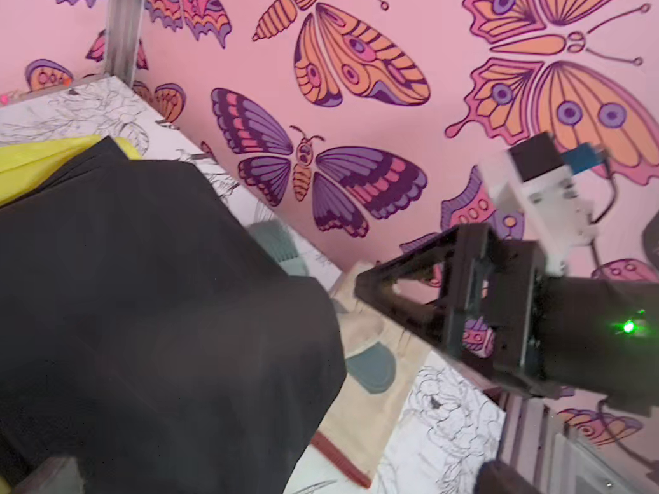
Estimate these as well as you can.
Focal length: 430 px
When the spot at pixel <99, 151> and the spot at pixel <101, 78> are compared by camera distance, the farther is the spot at pixel <101, 78>.
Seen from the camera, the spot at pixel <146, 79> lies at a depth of 64.2cm.
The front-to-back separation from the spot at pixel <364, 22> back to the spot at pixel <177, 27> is 11.4cm.
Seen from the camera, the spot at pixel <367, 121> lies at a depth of 51.1cm.
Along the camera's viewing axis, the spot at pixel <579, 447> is 56.7cm out.
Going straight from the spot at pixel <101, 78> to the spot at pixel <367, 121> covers 43.0cm.
